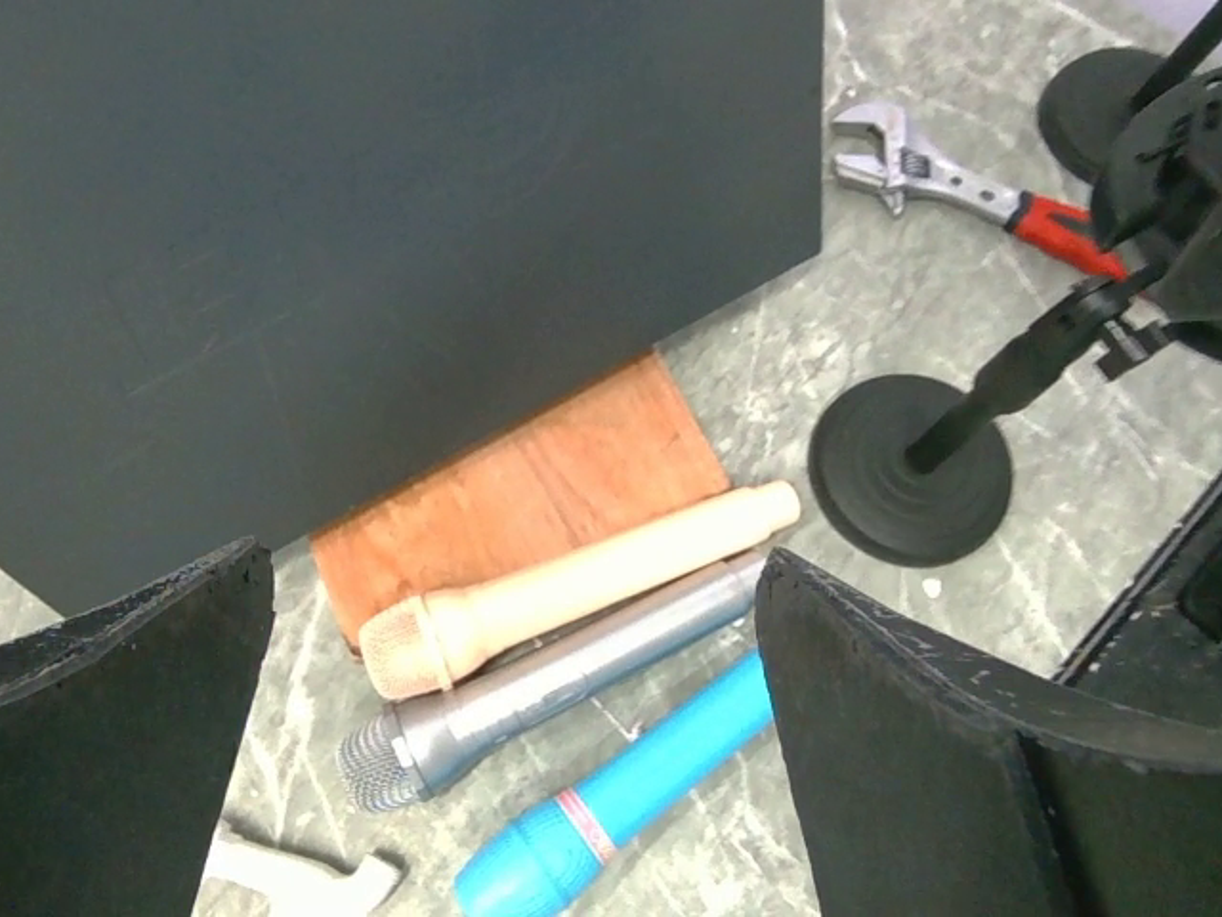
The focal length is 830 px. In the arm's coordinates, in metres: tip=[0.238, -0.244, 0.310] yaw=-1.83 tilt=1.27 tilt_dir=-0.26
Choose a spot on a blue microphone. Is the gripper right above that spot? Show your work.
Blue microphone: pixel (529, 870)
Going straight down, the gripper lands at: (538, 707)
Offset right in the picture ≈ -0.003 m
Offset up in the picture ≈ -0.070 m
Picture right, in the arm's axes = (cos(yaw), sin(yaw)) = (cos(-1.83), sin(-1.83)) = (-0.256, -0.967)
Picture up, in the arm's axes = (-sin(yaw), cos(yaw)) = (0.967, -0.256)
Move = offset right × picture right + offset up × picture up = -0.003 × (-0.256, -0.967) + (-0.070) × (0.967, -0.256) = (-0.067, 0.021) m
Goal = tip + move = (0.238, -0.244) + (-0.067, 0.021) = (0.171, -0.223) m
Length of the move = √((-0.067)² + 0.021²) = 0.070 m
Lined up (within 0.02 m)? 0.070 ≥ 0.02, so no
